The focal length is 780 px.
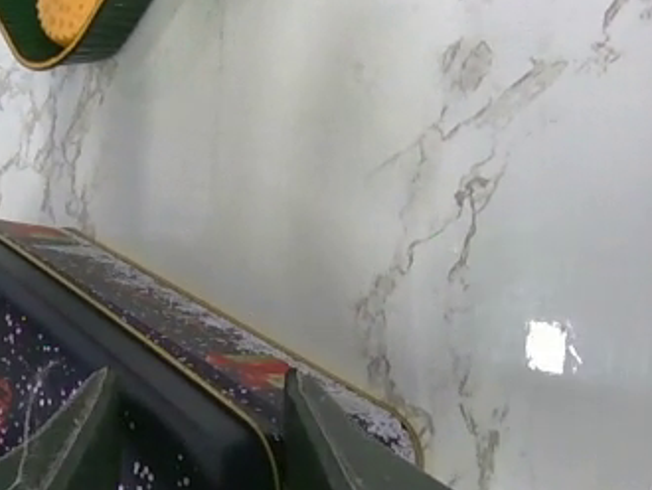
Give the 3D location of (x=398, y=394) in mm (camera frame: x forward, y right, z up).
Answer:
(191, 17, -36)

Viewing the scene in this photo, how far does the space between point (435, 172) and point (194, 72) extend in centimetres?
9.4

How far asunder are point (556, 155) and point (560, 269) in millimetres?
25

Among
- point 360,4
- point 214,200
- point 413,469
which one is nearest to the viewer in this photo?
point 413,469

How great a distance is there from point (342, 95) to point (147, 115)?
79 mm

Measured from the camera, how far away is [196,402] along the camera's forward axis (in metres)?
0.143

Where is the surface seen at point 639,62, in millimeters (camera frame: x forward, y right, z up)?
(168, 62, 37)

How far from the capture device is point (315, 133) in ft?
0.703

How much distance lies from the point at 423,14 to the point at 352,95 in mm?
26

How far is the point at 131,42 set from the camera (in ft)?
0.870

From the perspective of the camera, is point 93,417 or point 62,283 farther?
point 62,283

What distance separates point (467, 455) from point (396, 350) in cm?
3.0

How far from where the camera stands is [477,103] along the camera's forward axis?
18.7 cm

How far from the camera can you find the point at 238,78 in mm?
234

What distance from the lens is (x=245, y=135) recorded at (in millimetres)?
229

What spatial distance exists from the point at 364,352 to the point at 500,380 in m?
0.036

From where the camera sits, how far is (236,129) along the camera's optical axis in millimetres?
232

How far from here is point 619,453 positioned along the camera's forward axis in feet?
0.528

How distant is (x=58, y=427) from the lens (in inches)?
4.23

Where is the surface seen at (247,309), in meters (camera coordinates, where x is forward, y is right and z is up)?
(0.222, -0.023, -0.019)

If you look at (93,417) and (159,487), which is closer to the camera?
(93,417)

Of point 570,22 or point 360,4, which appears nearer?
point 570,22

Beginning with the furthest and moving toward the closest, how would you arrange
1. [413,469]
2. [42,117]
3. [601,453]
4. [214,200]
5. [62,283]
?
[42,117] > [214,200] > [62,283] > [601,453] > [413,469]
